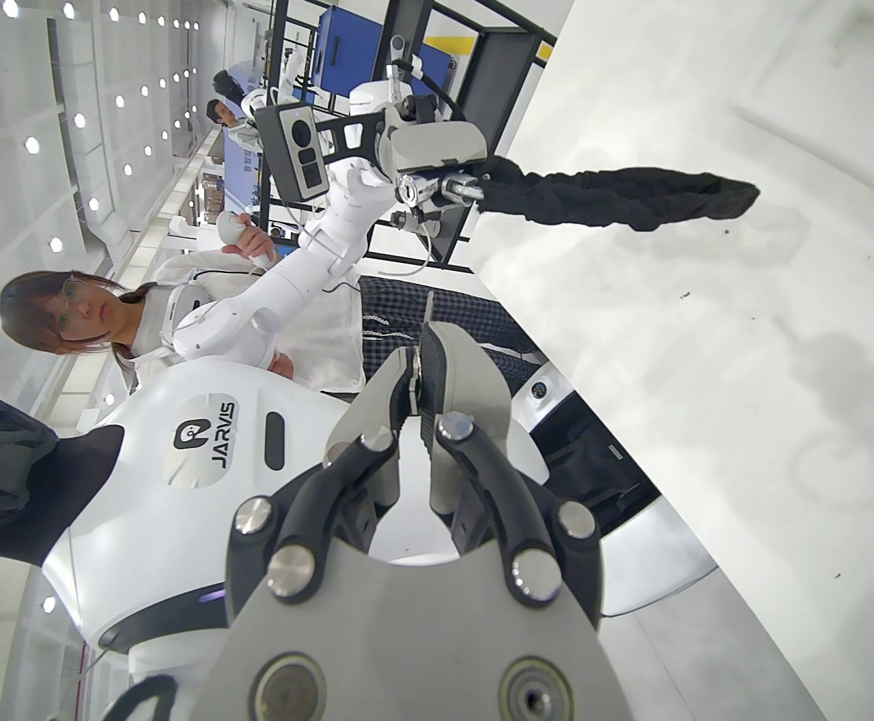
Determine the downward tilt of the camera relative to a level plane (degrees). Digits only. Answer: 31
